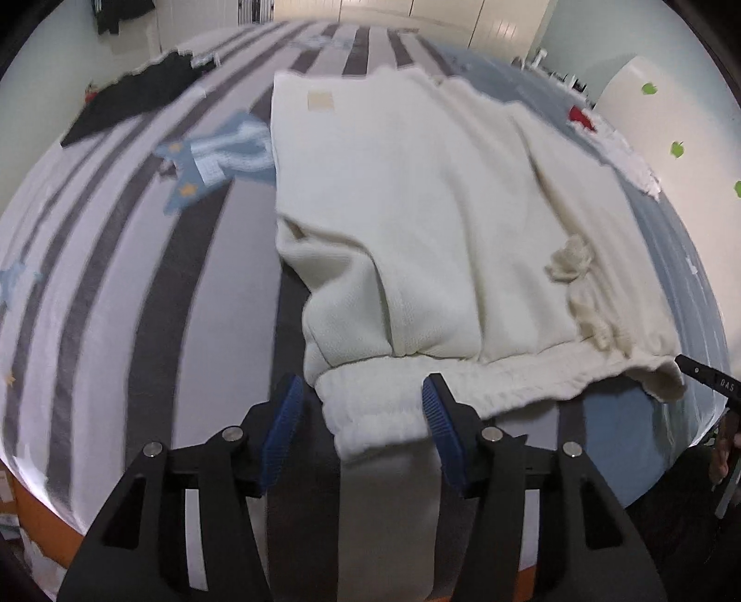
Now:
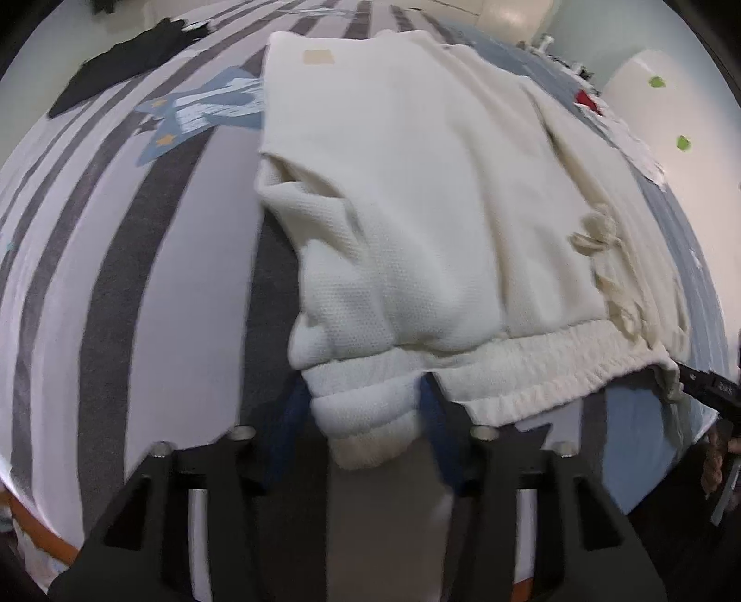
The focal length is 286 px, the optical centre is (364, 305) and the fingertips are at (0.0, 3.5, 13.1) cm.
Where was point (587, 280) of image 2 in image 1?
[561, 306]
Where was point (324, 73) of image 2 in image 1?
[327, 122]
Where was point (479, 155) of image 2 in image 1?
[462, 203]
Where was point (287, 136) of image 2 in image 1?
[299, 196]
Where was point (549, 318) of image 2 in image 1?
[525, 342]
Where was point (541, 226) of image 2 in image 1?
[519, 262]
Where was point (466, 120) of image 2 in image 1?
[453, 167]
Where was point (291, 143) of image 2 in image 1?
[303, 203]
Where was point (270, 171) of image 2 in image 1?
[287, 231]
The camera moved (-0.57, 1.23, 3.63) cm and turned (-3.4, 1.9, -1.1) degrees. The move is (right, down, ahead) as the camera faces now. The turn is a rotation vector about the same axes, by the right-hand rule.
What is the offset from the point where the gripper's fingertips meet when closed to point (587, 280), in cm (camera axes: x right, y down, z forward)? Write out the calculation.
In image 1: (561, 306)
Lens distortion: too large to triangulate
Depth by eye ~ 15.5 cm
Right of the camera ~ 15.6 cm
Down from the camera ~ -1.7 cm
Offset = (right, down, depth) - fingertips = (15.6, -1.7, 15.5) - (0.0, 3.5, 13.1) = (15.6, -5.2, 2.4) cm
If I closed now, would that point be between the fingertips? no
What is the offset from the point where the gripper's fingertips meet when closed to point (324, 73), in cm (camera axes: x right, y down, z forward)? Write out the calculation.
In image 1: (327, 122)
Lens distortion: too large to triangulate
Depth by eye ~ 19.1 cm
Right of the camera ~ -3.6 cm
Down from the camera ~ -20.7 cm
Offset = (right, down, depth) - fingertips = (-3.6, -20.7, 19.1) - (0.0, 3.5, 13.1) = (-3.6, -24.2, 6.0) cm
If I closed now, would that point be between the fingertips? no
